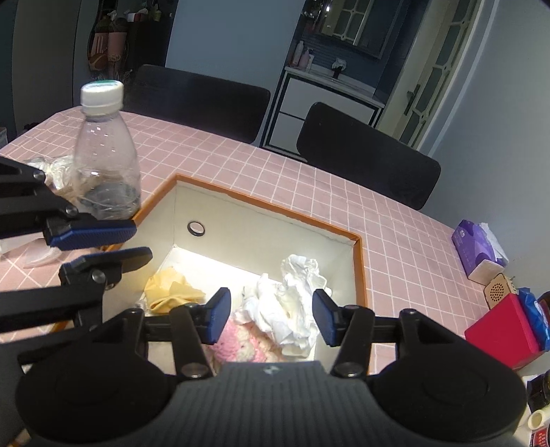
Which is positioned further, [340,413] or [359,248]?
[359,248]

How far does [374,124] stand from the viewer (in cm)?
174.7

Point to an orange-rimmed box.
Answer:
(359,255)

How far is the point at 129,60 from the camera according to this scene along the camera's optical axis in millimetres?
2142

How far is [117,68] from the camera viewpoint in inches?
81.67

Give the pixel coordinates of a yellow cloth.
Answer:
(173, 293)

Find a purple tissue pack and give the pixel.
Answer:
[478,246]

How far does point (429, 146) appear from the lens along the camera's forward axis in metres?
0.952

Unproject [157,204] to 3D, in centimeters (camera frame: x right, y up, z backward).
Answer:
(-11.4, 1.9, -23.7)

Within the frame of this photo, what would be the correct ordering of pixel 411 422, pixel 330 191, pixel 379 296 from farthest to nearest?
pixel 330 191 → pixel 379 296 → pixel 411 422

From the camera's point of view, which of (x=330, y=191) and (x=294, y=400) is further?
(x=330, y=191)

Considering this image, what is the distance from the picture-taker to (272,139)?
194.6cm

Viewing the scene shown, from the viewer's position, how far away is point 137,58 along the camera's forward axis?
220.7 cm

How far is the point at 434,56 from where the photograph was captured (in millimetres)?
1192

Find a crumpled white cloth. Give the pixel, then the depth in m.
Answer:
(291, 307), 0.214 m

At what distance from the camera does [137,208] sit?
0.204m

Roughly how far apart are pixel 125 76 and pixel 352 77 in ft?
7.725

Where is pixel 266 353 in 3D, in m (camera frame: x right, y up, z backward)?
(-0.007, -0.104, -0.194)

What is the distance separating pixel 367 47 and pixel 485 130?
167.6cm

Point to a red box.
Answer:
(505, 332)

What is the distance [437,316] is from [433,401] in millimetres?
412

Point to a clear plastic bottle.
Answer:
[105, 160]

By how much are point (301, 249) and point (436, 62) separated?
5.480 ft
